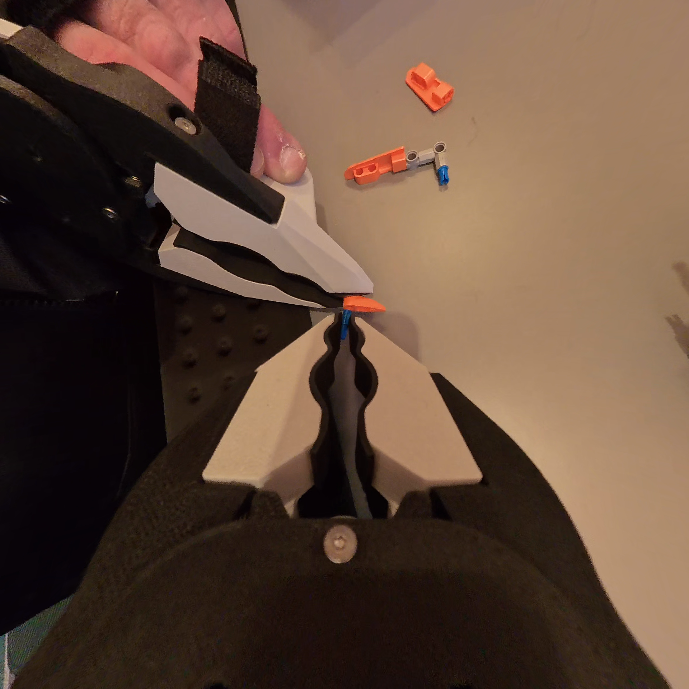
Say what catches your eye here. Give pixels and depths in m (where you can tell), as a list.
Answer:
- tabletop (522, 298): 0.149 m
- orange-grey assembly (399, 164): 0.173 m
- blue pin (345, 325)
- orange connector (429, 86): 0.183 m

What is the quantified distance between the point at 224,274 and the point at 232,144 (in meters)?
0.05

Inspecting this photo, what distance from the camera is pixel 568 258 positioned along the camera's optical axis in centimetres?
14.7

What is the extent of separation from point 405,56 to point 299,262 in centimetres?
18.3

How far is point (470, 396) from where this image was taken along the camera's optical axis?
14.7 cm

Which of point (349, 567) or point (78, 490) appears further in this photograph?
point (78, 490)

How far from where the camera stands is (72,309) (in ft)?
0.57

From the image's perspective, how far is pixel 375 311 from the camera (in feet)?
0.55

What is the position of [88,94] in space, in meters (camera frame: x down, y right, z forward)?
(-0.065, -0.067, 0.076)

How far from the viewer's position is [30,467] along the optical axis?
5.98 inches

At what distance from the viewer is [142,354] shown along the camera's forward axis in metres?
0.21

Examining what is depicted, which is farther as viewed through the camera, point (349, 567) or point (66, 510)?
point (66, 510)

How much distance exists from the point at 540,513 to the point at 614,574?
114 mm

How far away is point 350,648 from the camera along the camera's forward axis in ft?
0.13

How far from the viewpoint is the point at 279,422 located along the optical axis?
0.08m

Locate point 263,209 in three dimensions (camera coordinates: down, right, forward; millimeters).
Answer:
(-48, -29, 104)

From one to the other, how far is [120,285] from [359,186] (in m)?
0.18

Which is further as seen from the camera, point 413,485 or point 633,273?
point 633,273
